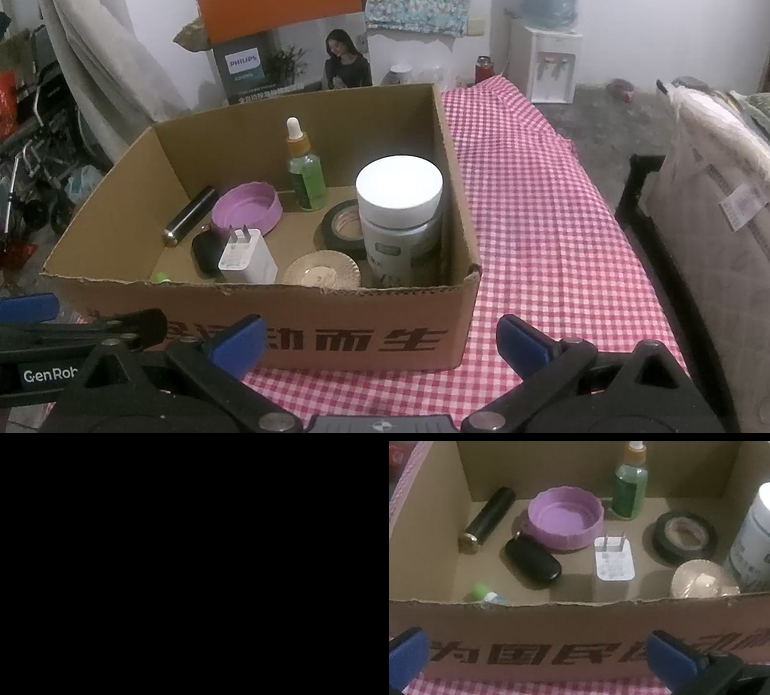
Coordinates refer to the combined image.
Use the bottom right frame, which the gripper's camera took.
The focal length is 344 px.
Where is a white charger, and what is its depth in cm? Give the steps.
Position in the image: (613, 558)
Edge pixels: (594, 568), (634, 568)
Apparent span = 634 - 594 = 40 px
Actual span ≈ 2.9 cm
Distance = focal length · actual span / apparent span = 344 · 2.9 / 40 = 24.9 cm
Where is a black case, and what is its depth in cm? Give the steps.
Position in the image: (532, 563)
Edge pixels: (519, 573), (545, 548)
Apparent span = √((545 - 519)² + (573 - 548)²) = 36 px
Actual span ≈ 3.1 cm
Distance = focal length · actual span / apparent span = 344 · 3.1 / 36 = 29.6 cm
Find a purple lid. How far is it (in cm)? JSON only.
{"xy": [565, 519], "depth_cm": 33.7}
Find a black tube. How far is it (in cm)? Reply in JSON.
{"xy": [489, 521], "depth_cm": 32.5}
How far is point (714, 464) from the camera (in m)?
0.321
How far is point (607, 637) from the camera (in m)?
0.173
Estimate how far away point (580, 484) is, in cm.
34.9
